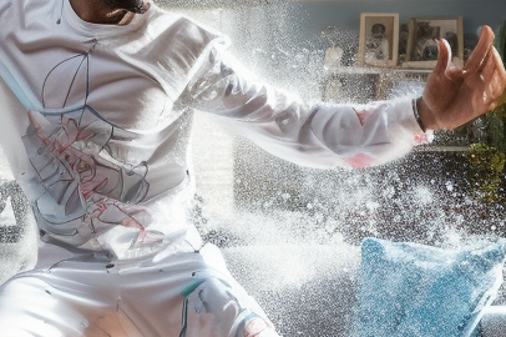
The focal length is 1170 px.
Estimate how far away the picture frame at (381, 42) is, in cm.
628.1
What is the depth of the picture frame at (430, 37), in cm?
630.5
